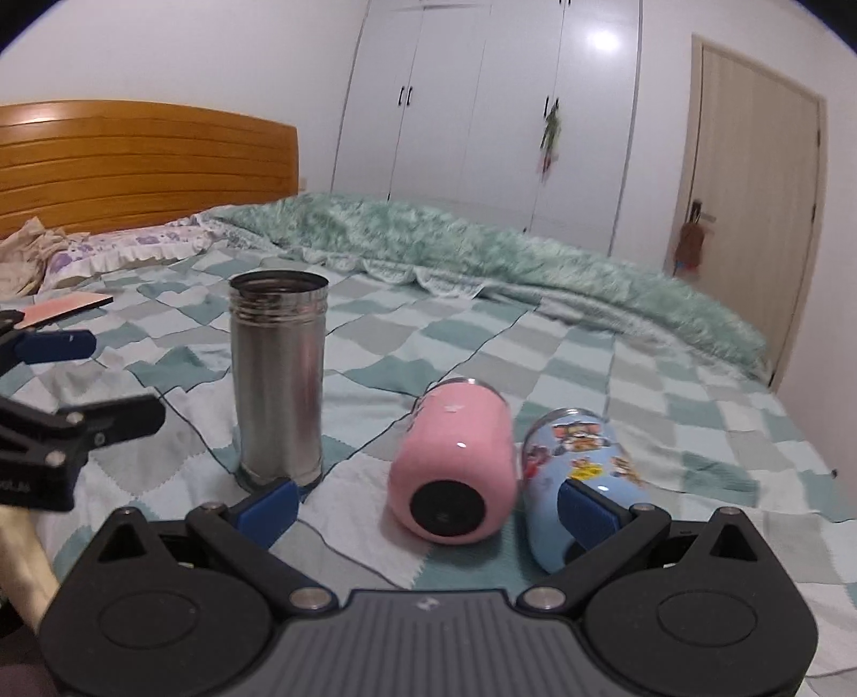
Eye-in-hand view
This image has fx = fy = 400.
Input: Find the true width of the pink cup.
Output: 7.5 cm.
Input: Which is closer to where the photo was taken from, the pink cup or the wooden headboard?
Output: The pink cup.
